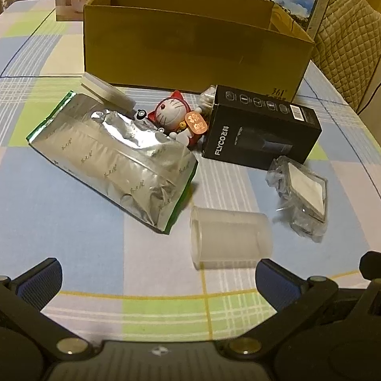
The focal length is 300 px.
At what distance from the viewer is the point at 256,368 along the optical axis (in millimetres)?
53

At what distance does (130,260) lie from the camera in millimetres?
253

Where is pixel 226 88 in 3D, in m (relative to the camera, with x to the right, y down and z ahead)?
(0.042, -0.115, 0.320)

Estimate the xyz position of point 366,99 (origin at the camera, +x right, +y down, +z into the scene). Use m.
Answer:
(0.716, -0.354, 0.995)

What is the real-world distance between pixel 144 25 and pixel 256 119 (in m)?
0.193

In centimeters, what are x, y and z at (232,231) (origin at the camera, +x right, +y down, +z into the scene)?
(3.8, 3.7, 26.6)

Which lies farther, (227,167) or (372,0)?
(372,0)

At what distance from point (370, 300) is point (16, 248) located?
26.6 centimetres

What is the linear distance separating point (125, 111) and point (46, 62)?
8.55 inches

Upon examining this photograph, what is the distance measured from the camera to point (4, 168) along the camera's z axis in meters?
0.283

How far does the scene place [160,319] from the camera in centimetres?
22.6

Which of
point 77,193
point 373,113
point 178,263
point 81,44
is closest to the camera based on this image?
point 178,263

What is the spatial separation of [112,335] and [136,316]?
0.086 ft

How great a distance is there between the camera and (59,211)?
0.880 feet

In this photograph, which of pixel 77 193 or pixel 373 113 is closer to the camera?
pixel 77 193

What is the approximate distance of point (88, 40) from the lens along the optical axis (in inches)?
13.92

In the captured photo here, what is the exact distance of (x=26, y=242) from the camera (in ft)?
0.782

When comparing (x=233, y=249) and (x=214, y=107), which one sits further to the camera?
(x=214, y=107)

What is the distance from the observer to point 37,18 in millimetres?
547

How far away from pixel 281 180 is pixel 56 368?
0.306 meters

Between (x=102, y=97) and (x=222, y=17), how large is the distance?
0.356 meters

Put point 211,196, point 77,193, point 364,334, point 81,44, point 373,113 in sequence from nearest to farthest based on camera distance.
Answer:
point 364,334 < point 77,193 < point 211,196 < point 81,44 < point 373,113

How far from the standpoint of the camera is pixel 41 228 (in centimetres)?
25.1
